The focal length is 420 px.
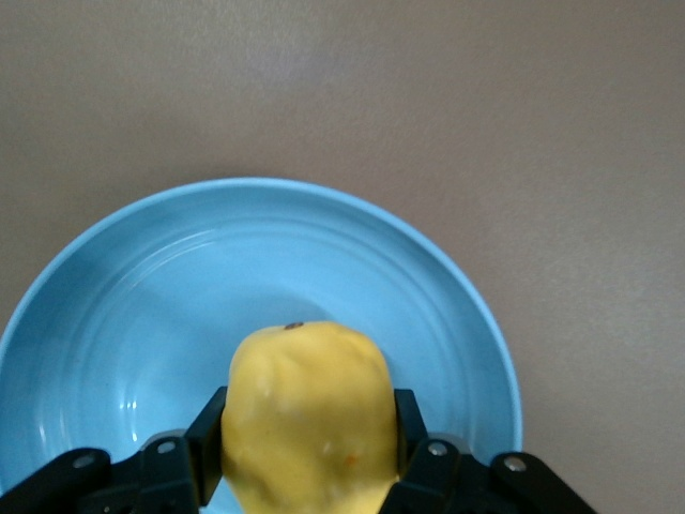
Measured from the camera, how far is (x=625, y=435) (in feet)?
0.611

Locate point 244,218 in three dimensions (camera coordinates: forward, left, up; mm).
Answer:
(158, 38, 15)

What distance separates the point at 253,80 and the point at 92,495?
0.145 metres

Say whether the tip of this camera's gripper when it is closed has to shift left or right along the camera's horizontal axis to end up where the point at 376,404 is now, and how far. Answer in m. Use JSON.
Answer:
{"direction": "right", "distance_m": 0.021}

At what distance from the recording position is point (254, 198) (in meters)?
0.153

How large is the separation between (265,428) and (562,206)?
5.71 inches

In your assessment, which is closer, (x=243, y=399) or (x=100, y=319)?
(x=243, y=399)

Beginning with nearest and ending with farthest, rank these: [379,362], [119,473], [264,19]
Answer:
[119,473] → [379,362] → [264,19]

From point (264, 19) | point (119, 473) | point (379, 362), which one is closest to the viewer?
point (119, 473)

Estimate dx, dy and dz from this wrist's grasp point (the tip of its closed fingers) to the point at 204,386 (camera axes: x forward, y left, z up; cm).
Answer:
(0.7, 4.7, 0.7)

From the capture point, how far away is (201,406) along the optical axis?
0.563 feet

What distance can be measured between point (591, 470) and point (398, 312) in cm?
12.1

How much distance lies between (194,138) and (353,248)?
0.078 metres

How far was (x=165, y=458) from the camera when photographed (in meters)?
0.109

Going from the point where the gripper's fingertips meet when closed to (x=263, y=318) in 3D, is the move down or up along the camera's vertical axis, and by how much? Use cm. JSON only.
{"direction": "up", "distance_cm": 3.6}

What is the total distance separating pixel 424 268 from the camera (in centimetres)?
16.0

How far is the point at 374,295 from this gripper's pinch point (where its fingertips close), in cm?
5.0

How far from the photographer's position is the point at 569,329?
7.07 inches

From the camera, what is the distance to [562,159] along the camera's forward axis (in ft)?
0.561

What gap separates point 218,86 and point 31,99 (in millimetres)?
74

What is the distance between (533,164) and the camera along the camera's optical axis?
171 millimetres

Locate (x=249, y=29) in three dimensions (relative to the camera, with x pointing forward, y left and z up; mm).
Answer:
(162, 37, 90)

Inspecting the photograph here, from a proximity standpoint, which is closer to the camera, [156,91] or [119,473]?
[119,473]

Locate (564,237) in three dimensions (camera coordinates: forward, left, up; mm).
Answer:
(175, -93, 9)

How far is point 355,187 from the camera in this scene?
6.69 inches

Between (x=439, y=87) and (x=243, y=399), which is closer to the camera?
(x=243, y=399)
